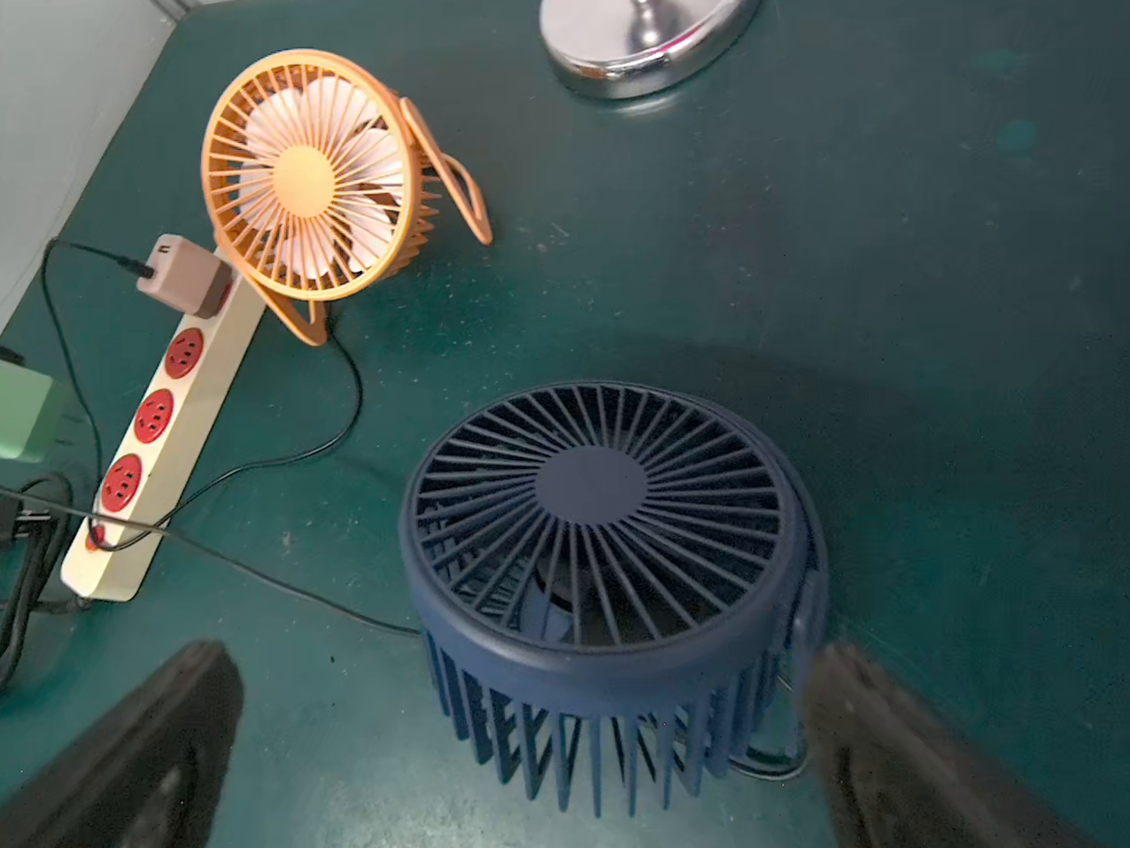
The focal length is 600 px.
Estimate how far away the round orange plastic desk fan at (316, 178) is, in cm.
32.9
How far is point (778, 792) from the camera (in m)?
0.224
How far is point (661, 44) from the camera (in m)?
0.368
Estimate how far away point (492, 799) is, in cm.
26.4
